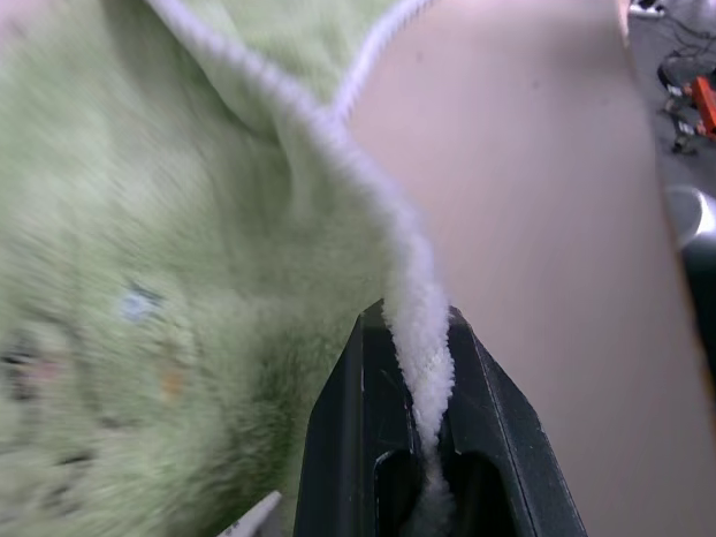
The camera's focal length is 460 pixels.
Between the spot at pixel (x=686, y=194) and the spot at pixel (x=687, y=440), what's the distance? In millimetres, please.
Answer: 329
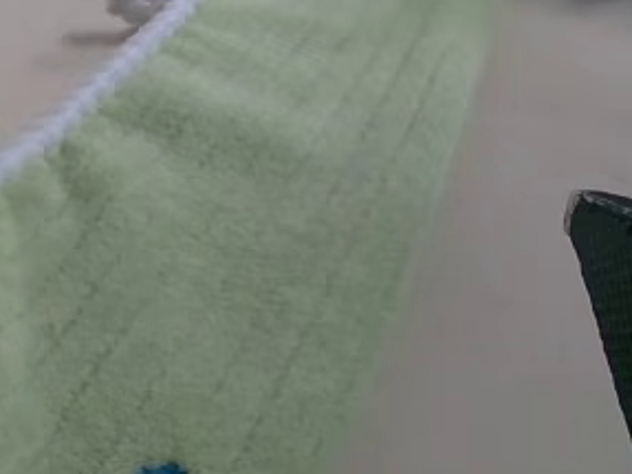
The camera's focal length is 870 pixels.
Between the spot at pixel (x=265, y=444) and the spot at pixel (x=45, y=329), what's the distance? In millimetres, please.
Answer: 51
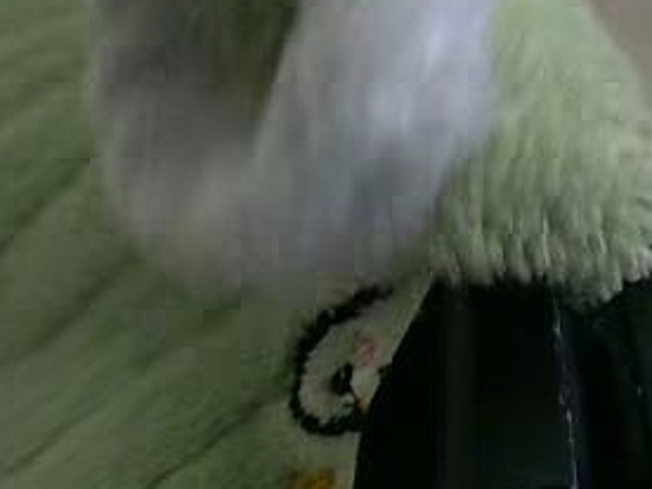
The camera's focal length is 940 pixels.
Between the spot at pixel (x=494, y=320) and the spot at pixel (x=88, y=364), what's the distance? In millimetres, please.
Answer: 68
